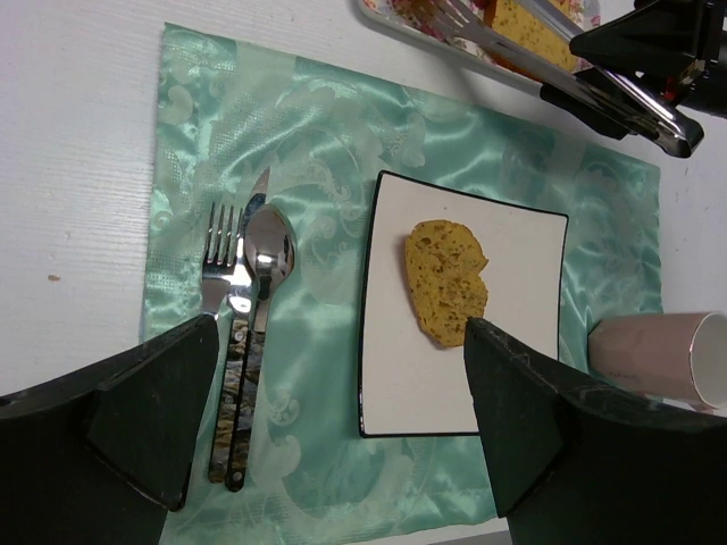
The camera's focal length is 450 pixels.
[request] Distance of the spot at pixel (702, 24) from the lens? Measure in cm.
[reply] Somewhere near 32.5 cm.
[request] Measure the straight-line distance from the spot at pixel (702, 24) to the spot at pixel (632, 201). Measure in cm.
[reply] My estimate is 22.5 cm.
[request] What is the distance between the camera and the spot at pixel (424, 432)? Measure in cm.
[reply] About 36.9 cm.
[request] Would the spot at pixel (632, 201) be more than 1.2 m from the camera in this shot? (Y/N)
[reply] N
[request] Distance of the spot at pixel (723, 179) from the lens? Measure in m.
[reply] 0.607 m or so.
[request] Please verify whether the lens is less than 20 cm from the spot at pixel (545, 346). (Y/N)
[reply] N
